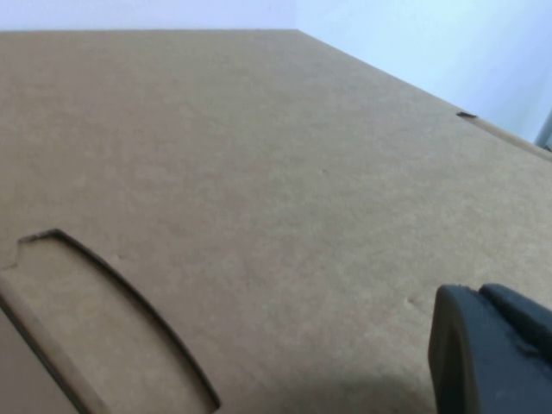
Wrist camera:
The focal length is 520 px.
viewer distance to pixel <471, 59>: 0.734 metres
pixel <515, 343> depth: 0.086 metres
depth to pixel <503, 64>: 0.801 metres
